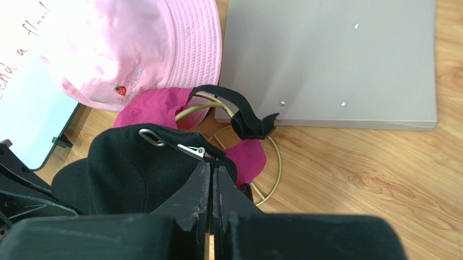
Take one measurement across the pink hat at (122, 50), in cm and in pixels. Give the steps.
Actual span ≈ 21.4 cm
Edge pixels: (40, 50), (221, 50)
Span in the image = 221 - 40 = 181 px
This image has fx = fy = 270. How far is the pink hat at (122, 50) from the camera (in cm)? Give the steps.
Distance = focal length · actual span / span in the image = 270 · 21.4 / 181 = 31.9 cm
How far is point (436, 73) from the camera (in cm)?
36.3
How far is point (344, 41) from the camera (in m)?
0.404
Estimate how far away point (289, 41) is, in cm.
43.8
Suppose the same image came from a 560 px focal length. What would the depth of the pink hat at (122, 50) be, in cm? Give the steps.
Distance = focal length · actual span / span in the image = 560 · 21.4 / 181 = 66.2 cm
